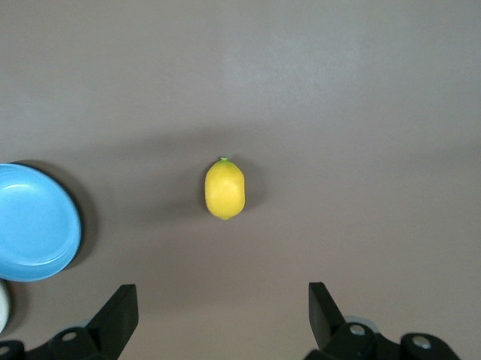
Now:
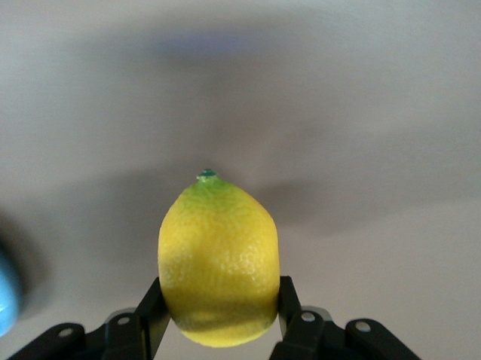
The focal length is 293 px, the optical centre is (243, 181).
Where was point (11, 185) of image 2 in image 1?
[93, 173]
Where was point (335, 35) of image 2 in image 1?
[251, 112]
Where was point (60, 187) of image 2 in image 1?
[120, 175]
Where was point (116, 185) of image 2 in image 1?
[150, 174]
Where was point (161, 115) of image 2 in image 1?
[179, 140]
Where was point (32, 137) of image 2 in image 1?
[114, 147]
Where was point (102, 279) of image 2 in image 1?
[128, 235]
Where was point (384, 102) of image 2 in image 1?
[272, 138]
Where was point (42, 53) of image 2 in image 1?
[131, 111]
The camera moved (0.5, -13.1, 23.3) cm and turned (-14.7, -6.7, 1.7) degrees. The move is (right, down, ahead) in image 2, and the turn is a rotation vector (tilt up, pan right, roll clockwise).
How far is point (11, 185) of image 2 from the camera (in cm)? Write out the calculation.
Same point in image 1: (93, 173)
Lens distortion: small
Without the rotation = (93, 173) rotated by (14.7, 6.7, -1.7) degrees = (128, 102)
Disparity in x = 128 - 11 = 117 px
Pixels from centre = 128 - 243 = -115 px
Depth = (focal length · move right - pixels from centre · move ahead) / disparity = (293 · 0.5 - (-115) · 23.3) / 117 = (146.5 - (-2679.5)) / 117 = 2826 / 117 = 24.2 cm
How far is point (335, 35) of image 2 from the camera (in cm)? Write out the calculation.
Same point in image 1: (251, 112)
Lens distortion: small
Without the rotation = (251, 112) rotated by (14.7, 6.7, -1.7) degrees = (285, 23)
Disparity in x = 285 - 335 = -50 px
Pixels from centre = 285 - 243 = 42 px
Depth = (focal length · move right - pixels from centre · move ahead) / disparity = (293 · 0.5 - 42 · 23.3) / (-50) = (146.5 - 978.6) / (-50) = -832.1 / (-50) = 16.6 cm
